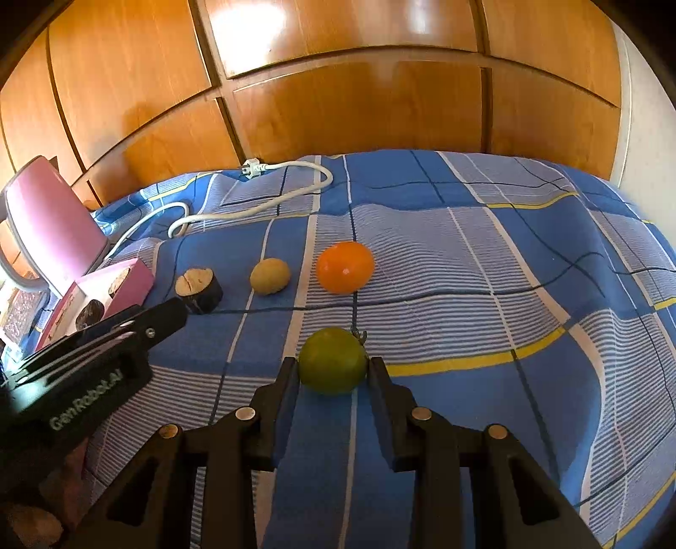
<question>depth of the spot at pixel column 243, row 205</question>
<answer>about 272 millimeters</answer>
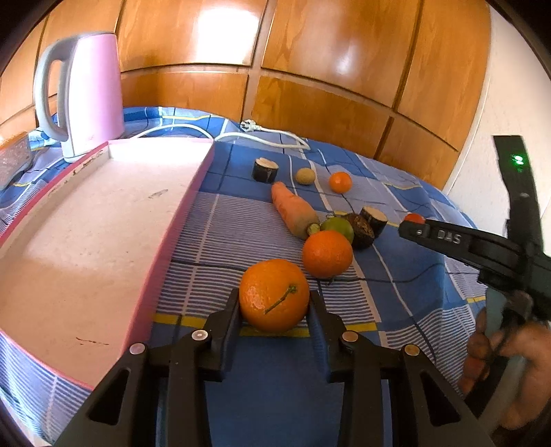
<question>depth of the spot at pixel column 367, row 115</question>
<answer>about 456 millimeters</answer>
